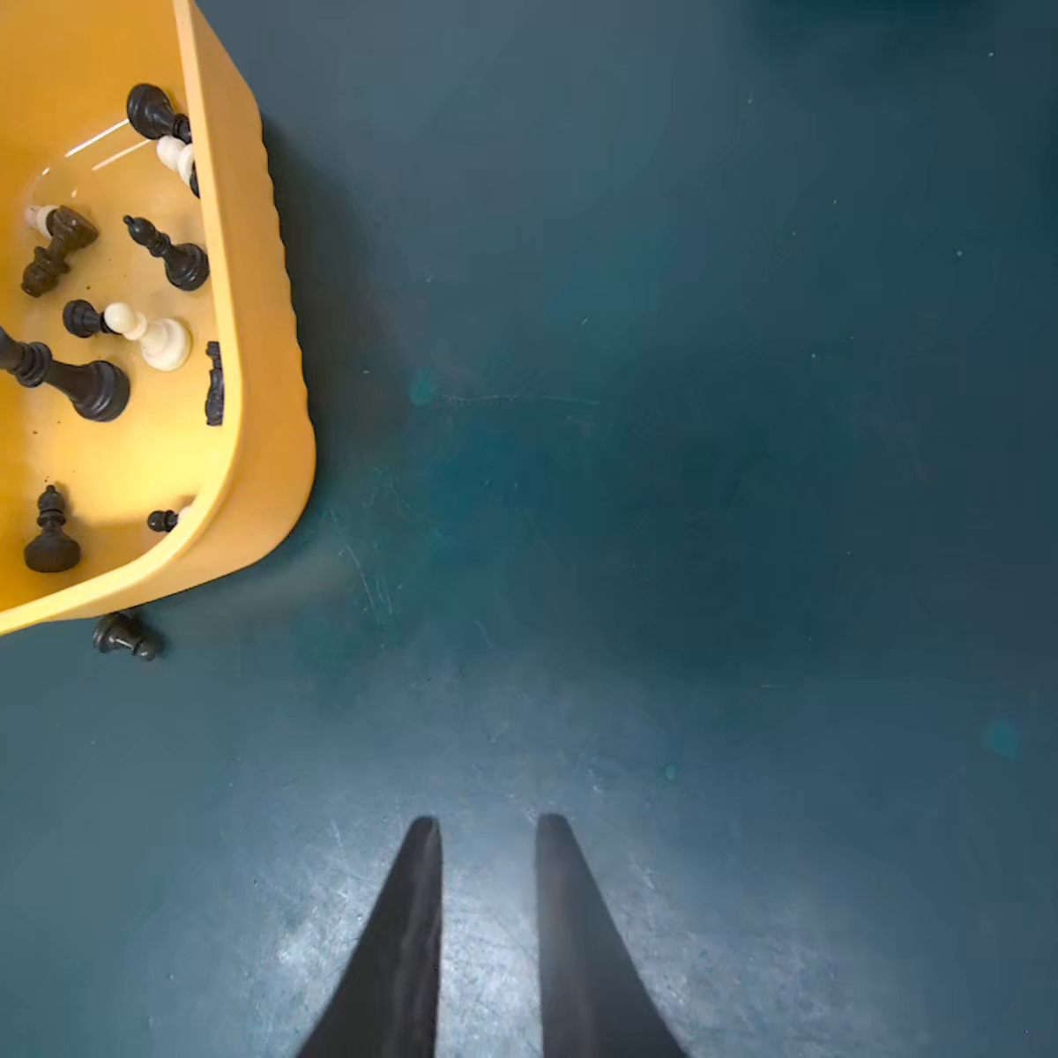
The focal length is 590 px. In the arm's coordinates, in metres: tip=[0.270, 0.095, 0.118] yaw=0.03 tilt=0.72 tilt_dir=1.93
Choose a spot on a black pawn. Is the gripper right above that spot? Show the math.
Black pawn: pixel (55, 553)
Going straight down, the gripper lands at: (560, 754)
Error right in the image ≈ -0.210 m
Error up in the image ≈ 0.069 m
Image right, in the arm's axes = (cos(yaw), sin(yaw)) = (cos(0.03), sin(0.03)) = (1.000, 0.030)
Image up, in the arm's axes = (-sin(yaw), cos(yaw)) = (-0.030, 1.000)
Move = error right × image right + error up × image up = -0.210 × (1.000, 0.030) + 0.069 × (-0.030, 1.000) = (-0.212, 0.063) m
Target = tip + move = (0.270, 0.095) + (-0.212, 0.063) = (0.058, 0.158) m
Distance to move = √((-0.212)² + 0.063²) = 0.221 m
Lined up (within 0.02 m)? 0.221 ≥ 0.02, so no
